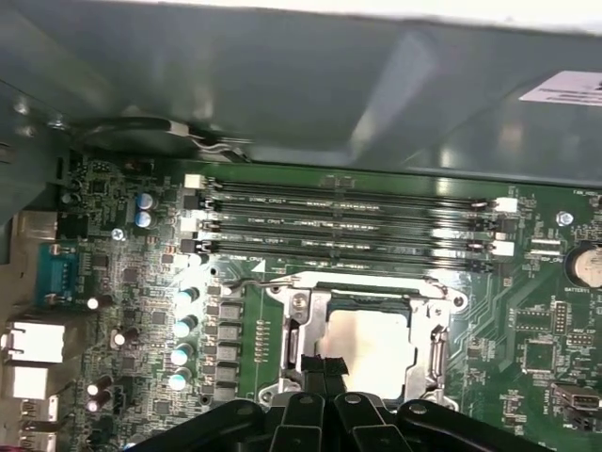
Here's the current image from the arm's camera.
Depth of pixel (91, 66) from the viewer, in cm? The z-distance from the camera to pixel (91, 66) is 9.8 cm.
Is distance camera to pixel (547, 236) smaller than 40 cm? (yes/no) yes
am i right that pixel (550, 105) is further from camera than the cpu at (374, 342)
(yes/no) no
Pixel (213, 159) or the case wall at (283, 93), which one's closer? Of the case wall at (283, 93) and pixel (213, 159), the shallower in depth is the case wall at (283, 93).
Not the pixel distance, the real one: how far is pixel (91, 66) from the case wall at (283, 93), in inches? The estimated distance from the case wall at (283, 93) to pixel (91, 66) is 2.0 in.
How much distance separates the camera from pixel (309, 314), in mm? Pixel (309, 314) has a depth from the camera of 186 mm.
